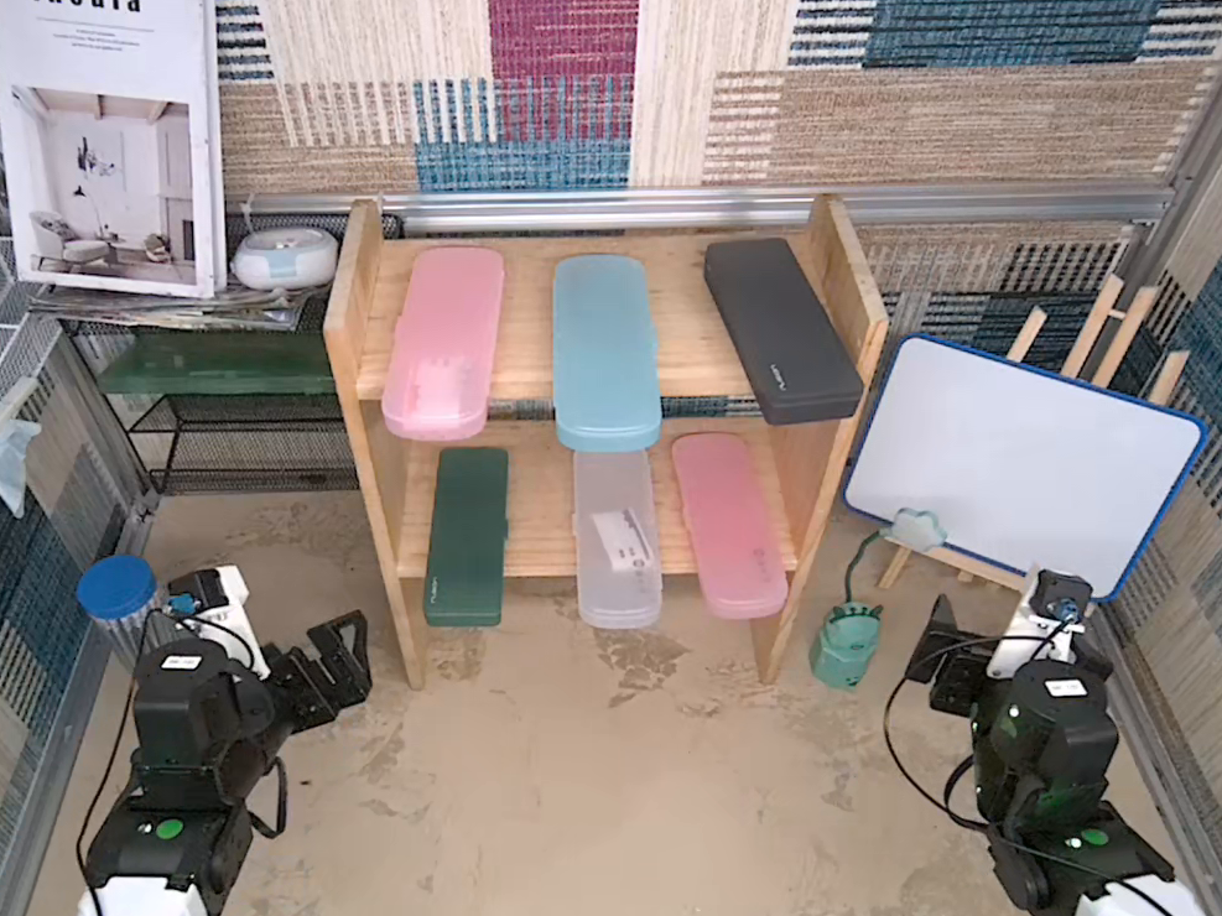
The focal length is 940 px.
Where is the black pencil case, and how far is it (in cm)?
(797, 368), 66.8 cm
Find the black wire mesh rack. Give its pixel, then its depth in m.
(186, 443), 1.200 m
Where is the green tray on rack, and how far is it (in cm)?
(154, 360), 101.5 cm
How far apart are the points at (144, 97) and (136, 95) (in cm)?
0.6
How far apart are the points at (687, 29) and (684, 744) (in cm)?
69.2
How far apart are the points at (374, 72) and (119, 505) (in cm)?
67.0
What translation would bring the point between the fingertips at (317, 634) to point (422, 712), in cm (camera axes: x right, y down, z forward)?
6.1, 9.9, 21.0
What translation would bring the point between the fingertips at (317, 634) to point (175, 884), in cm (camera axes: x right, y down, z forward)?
-1.6, 12.5, -26.4
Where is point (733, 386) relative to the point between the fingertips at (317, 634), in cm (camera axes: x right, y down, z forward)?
33.8, -19.4, -9.7
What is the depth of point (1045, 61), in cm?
87.0
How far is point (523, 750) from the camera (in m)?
0.992
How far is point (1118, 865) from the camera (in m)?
0.586
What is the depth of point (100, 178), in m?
0.807
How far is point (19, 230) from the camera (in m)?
0.821
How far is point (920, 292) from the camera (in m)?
1.074
